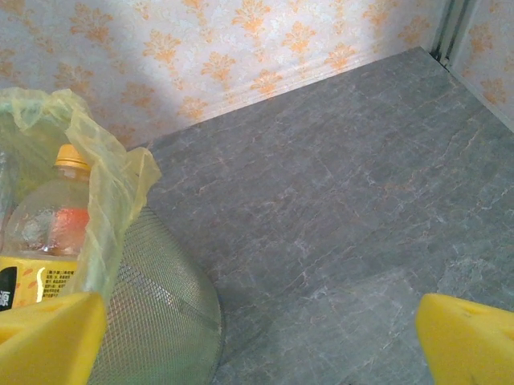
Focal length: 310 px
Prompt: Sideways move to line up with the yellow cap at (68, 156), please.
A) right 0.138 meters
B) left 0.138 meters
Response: B)

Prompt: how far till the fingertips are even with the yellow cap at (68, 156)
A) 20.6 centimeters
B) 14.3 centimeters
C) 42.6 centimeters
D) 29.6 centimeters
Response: B)

